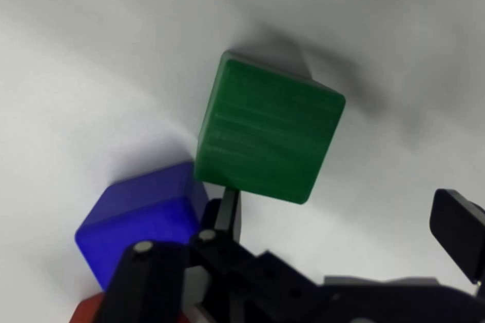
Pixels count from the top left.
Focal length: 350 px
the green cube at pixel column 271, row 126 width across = 2.0 in
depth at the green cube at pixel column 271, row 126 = 5.5 in
